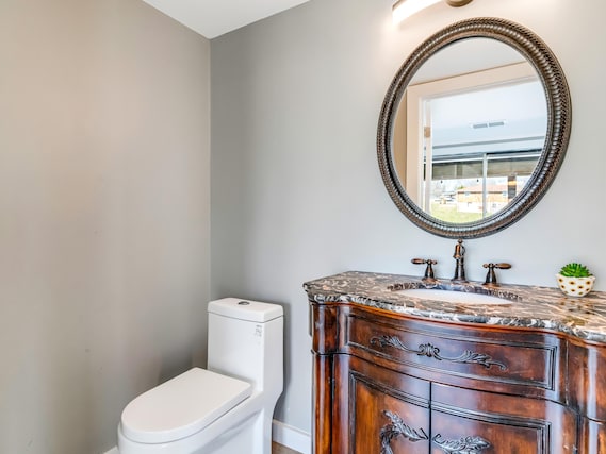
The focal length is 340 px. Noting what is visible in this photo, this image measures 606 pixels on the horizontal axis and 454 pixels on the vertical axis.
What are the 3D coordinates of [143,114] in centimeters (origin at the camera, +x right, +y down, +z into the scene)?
(-87, -62, 184)

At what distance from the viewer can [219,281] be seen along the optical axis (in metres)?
2.20

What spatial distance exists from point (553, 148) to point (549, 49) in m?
0.37

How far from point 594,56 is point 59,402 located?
99.2 inches

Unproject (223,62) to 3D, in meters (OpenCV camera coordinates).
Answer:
(-0.51, -1.06, 2.16)

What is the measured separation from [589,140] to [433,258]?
0.69m

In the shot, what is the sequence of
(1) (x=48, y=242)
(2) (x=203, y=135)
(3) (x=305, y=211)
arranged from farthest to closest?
(2) (x=203, y=135) > (3) (x=305, y=211) > (1) (x=48, y=242)

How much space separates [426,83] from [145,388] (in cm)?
210

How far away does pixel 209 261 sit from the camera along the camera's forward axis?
7.35 ft

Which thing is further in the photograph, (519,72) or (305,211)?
(305,211)

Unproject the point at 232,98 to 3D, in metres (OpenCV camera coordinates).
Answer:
(-0.44, -0.81, 2.12)

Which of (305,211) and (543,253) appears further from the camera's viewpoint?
(305,211)

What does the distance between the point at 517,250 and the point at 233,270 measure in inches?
60.4

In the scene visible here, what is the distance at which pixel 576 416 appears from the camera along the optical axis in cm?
81

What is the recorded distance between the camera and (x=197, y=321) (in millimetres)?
2162

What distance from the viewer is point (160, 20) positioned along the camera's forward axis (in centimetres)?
192

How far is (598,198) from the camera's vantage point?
1.18m

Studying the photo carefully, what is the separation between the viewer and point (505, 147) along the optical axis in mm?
1320

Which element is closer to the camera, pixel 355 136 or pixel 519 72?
pixel 519 72

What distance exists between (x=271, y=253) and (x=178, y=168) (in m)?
0.77

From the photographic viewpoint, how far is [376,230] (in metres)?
1.61

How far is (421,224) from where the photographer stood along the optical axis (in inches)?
58.1

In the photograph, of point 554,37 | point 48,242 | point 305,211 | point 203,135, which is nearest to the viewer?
point 554,37
